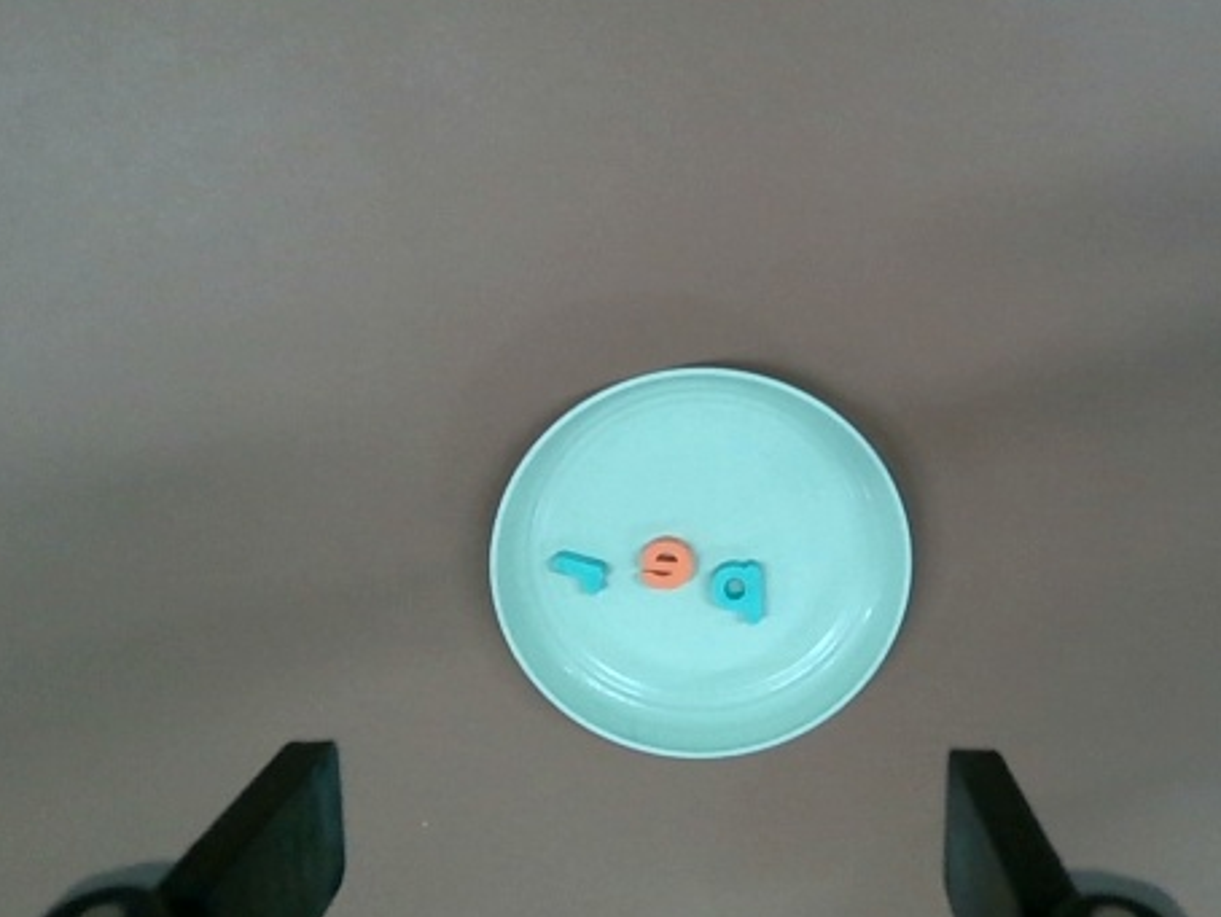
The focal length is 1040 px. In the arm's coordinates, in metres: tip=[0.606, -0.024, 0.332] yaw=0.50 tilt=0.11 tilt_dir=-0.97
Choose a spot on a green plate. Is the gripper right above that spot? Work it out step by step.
Green plate: pixel (797, 445)
Spot straight below the gripper: (682, 373)
Gap right in the picture ≈ 0.054 m
Gap up in the picture ≈ -0.040 m
Picture right, in the arm's axes = (cos(yaw), sin(yaw)) = (cos(0.50), sin(0.50)) = (0.878, 0.479)
Picture up, in the arm's axes = (-sin(yaw), cos(yaw)) = (-0.479, 0.878)
Move = gap right × picture right + gap up × picture up = 0.054 × (0.878, 0.479) + (-0.040) × (-0.479, 0.878) = (0.067, -0.009) m
Target = tip + move = (0.606, -0.024) + (0.067, -0.009) = (0.673, -0.033) m
Length of the move = √(0.067² + (-0.009)²) = 0.068 m
Lined up (within 0.02 m)? 0.068 ≥ 0.02, so no
